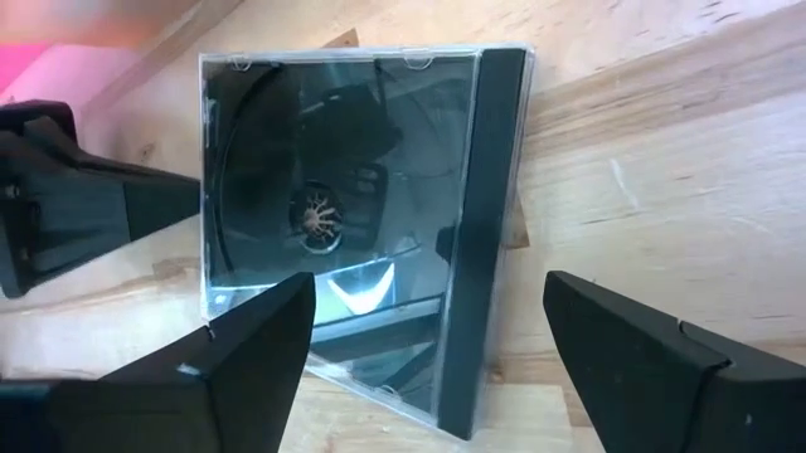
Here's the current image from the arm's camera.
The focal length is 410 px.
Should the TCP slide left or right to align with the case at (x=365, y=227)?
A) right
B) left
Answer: B
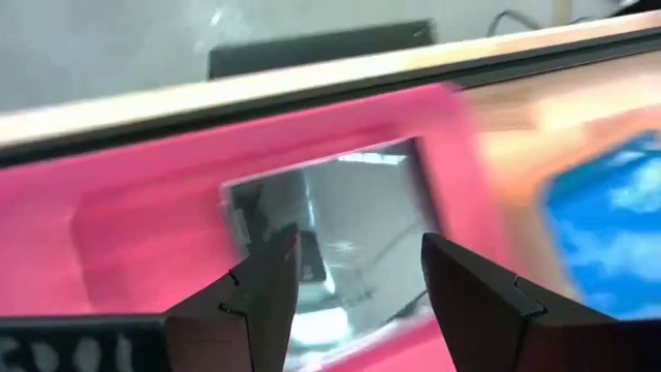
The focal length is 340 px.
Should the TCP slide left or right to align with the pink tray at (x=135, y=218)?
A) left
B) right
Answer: A
